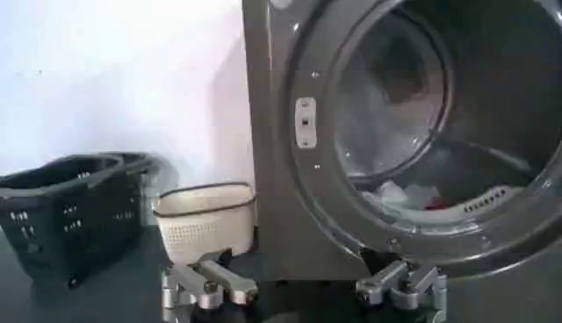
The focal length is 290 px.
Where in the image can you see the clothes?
(412, 195)

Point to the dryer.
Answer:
(272, 176)

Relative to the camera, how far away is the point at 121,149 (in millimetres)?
601
